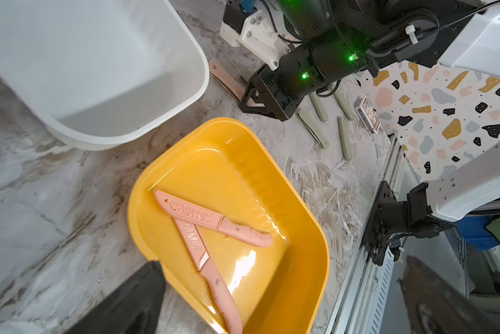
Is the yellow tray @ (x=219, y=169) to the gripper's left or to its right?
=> left
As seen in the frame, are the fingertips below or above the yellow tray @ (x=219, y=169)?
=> below
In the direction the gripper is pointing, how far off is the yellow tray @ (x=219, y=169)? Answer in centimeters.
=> 20.1cm
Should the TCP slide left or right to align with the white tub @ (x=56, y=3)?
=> left
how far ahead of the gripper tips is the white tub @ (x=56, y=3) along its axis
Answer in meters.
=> 0.219m
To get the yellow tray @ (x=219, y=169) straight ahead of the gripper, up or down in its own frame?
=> down
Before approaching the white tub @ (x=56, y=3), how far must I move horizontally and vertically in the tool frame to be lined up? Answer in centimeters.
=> 23.5cm to the left, 8.9cm up
